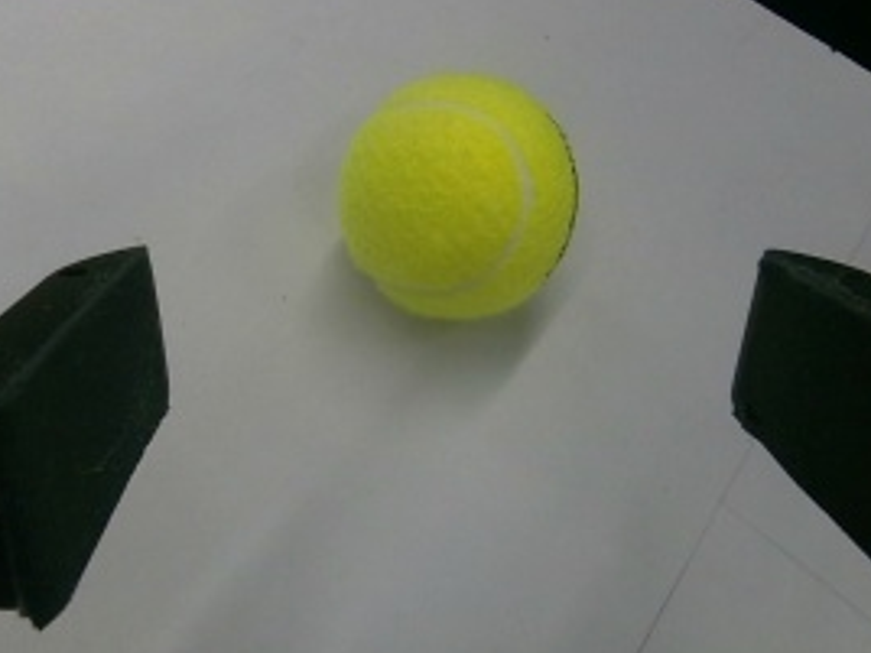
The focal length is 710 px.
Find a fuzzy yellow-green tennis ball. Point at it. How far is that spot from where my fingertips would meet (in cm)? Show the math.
Where the fingertips would meet: pixel (437, 317), depth ≈ 10.8 cm
Fuzzy yellow-green tennis ball: pixel (456, 177), depth ≈ 16.8 cm
Forward = object depth - fingertip depth = 16.8 - 10.8 = 6.0 cm
Right of the fingertips ≈ 0.7 cm
Down from the fingertips ≈ -3.6 cm
Total distance = √(forward² + right² + down²) = √(6.0² + 0.7² + (-3.6)²) = 7.0 cm
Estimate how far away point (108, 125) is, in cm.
23.0
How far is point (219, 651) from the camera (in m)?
0.161
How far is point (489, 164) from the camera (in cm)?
16.8
